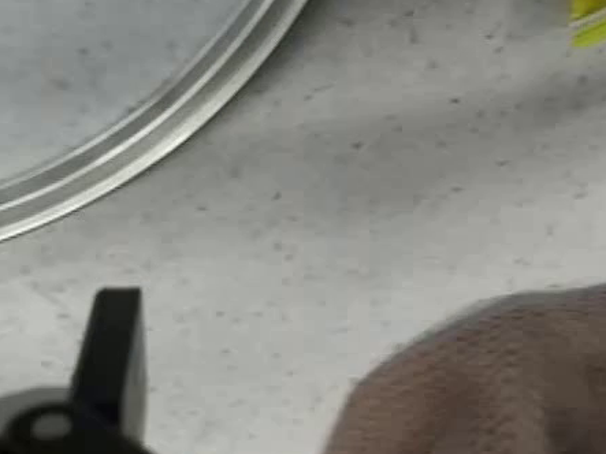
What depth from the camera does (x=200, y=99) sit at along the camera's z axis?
275 mm

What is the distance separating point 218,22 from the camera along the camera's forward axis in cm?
26.8

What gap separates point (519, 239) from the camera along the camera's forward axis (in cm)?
33.7

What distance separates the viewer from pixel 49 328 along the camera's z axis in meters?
0.303

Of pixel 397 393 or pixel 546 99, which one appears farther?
pixel 397 393

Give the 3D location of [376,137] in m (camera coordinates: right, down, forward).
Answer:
(0.022, -0.027, 0.300)

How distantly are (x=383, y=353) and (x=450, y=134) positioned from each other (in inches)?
3.25

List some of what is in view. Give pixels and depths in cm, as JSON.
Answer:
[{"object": "cloth", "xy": [505, 413], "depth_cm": 29.8}]

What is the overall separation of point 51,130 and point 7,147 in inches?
0.50

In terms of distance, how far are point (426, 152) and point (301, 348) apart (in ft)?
0.256

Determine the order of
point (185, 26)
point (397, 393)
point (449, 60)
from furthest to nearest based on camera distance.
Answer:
point (397, 393) → point (449, 60) → point (185, 26)

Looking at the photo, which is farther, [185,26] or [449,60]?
[449,60]

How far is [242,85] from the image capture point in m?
0.275

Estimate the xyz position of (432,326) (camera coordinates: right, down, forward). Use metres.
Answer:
(0.044, 0.034, 0.345)

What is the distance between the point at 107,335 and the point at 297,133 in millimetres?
162

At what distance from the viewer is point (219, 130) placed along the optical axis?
28.5 cm

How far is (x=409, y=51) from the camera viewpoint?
289 millimetres

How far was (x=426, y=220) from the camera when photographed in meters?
0.322
